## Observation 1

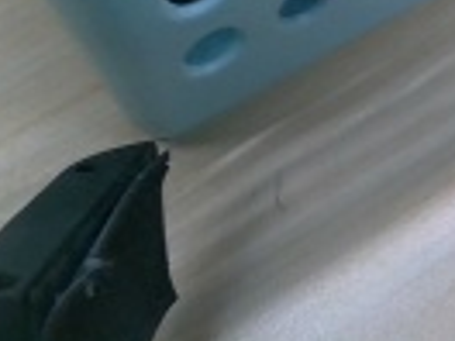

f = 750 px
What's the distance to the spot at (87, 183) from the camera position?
8.6 cm
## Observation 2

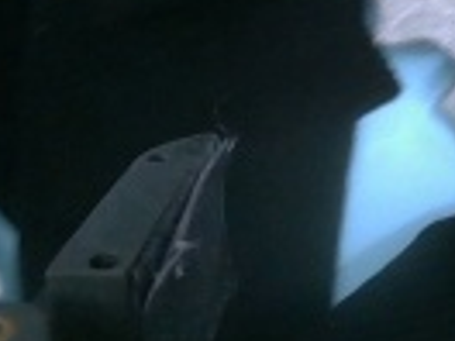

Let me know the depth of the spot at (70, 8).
18.0 cm
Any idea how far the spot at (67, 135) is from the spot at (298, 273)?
6.5 cm
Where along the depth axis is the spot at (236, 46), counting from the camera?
18.4 cm
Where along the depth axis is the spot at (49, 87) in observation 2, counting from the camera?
18.0 cm
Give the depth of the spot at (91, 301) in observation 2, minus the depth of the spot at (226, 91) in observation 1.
-4.4 cm
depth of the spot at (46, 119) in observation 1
12.9 cm
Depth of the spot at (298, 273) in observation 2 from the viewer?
19.1 cm
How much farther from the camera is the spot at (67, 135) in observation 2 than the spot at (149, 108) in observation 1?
7.1 cm
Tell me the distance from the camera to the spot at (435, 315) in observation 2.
18.3 cm
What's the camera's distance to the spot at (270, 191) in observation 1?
11.9 cm
